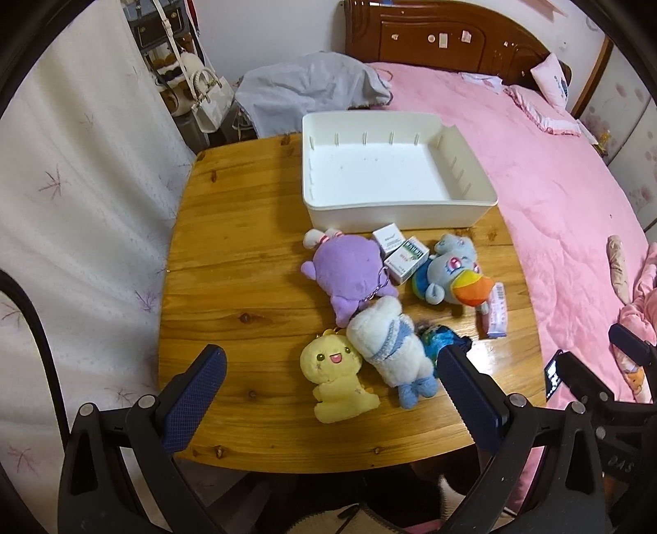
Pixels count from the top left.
white bin pixel = x=393, y=213
pixel of the white-and-blue plush = x=390, y=344
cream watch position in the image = can't see any cream watch
viewer distance to the point at x=286, y=175 = 0.418 metres
depth of the point at x=222, y=440 = 0.262 metres
